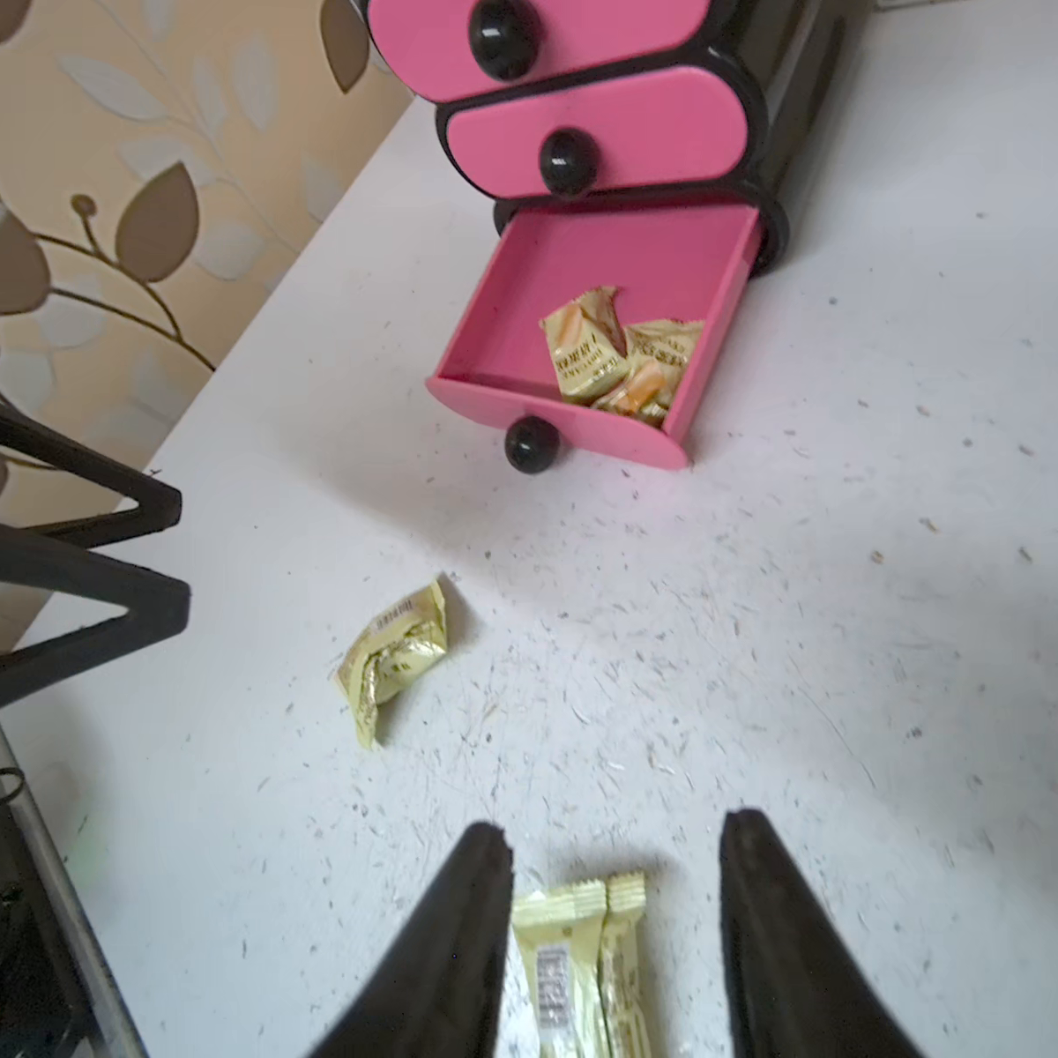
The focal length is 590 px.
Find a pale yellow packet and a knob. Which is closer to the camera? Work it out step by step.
Pale yellow packet: pixel (398, 648), depth: about 31.1 cm
Knob: pixel (510, 49), depth: about 27.1 cm
Comparison: 27.1 < 31.1
Answer: knob
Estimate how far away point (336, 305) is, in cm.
53.4
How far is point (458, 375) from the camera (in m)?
0.38
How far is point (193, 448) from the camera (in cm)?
53.0
